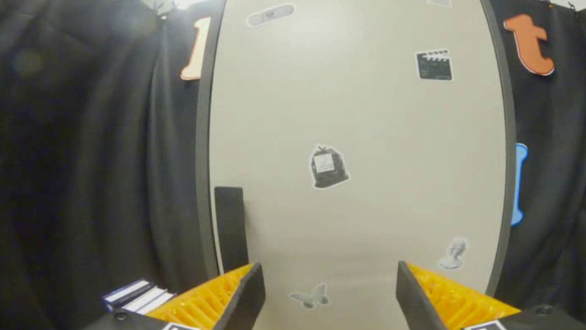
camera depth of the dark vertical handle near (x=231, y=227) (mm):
280
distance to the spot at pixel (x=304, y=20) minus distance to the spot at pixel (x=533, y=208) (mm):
-319
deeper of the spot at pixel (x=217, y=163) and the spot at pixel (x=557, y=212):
spot at pixel (x=557, y=212)
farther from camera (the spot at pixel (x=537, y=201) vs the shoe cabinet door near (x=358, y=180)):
spot at pixel (x=537, y=201)
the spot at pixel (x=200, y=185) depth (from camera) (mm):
316
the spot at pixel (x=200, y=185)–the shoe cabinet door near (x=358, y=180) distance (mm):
183
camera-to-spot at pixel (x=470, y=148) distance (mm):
266
